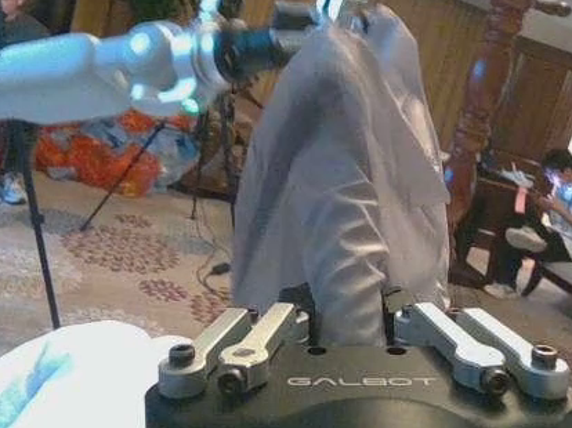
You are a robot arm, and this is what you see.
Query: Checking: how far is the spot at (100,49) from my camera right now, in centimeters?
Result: 61.4
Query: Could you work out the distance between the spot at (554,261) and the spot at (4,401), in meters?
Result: 3.777
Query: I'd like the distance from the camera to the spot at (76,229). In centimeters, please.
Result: 289.3
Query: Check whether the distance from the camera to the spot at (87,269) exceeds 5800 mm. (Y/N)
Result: N
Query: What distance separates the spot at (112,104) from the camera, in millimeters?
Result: 641
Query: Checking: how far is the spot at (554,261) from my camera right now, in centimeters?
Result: 375.0
